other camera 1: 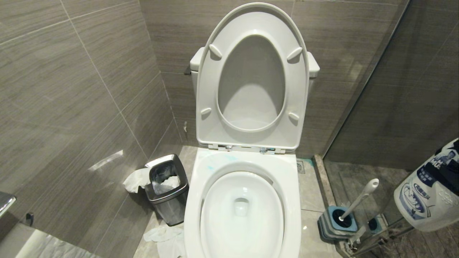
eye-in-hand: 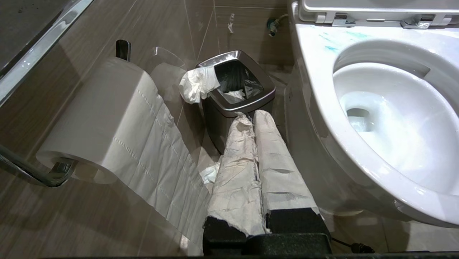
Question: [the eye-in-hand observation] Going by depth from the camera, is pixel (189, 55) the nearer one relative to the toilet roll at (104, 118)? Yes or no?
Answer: No

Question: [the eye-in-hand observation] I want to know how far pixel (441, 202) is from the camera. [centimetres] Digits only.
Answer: 33.4

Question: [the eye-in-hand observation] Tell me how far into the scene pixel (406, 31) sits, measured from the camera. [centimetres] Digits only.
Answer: 56.3

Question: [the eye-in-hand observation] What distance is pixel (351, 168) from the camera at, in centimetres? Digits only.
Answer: 38.9

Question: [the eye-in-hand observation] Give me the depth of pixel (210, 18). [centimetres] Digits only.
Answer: 88.1

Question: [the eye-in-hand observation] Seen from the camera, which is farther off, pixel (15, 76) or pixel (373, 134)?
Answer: pixel (373, 134)

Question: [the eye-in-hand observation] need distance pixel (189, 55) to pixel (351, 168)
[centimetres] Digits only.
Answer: 50.2

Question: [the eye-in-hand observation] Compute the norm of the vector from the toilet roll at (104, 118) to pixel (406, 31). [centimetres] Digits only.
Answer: 69.1

